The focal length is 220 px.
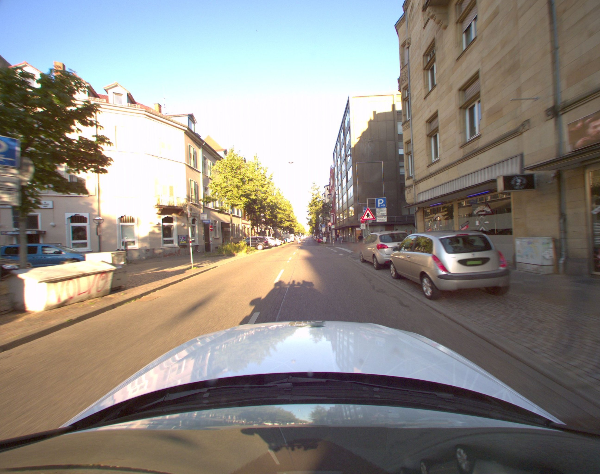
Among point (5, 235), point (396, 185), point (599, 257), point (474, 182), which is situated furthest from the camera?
point (396, 185)

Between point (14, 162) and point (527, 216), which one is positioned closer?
point (14, 162)

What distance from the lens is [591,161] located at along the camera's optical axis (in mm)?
5174

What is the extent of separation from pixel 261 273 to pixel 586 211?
991cm

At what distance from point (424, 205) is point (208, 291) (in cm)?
1271

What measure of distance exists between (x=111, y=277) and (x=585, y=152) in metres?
11.8

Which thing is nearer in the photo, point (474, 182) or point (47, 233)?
point (474, 182)

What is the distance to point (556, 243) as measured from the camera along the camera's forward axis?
6.35m

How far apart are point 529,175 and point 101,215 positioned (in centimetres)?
2695

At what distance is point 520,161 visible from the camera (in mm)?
7326

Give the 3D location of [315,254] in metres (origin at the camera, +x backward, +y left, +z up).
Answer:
(-18.72, -0.96, -1.52)

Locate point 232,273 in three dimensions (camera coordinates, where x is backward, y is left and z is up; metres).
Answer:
(-9.69, 3.09, -1.61)

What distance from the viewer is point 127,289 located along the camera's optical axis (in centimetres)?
674

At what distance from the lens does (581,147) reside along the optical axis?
4.93 metres

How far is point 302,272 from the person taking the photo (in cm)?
934

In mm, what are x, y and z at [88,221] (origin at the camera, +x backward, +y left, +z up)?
(-18713, 17990, 1153)

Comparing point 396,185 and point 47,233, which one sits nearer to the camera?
point 47,233

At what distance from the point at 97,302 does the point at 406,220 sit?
35758mm

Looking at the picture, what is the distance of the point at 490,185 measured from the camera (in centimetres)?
796

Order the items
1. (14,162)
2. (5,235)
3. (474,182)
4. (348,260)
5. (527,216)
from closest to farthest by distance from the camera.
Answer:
(14,162) < (527,216) < (474,182) < (348,260) < (5,235)

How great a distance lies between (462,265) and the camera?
4.75m

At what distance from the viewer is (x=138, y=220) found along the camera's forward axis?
20.1 meters

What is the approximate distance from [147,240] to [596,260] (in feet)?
85.4
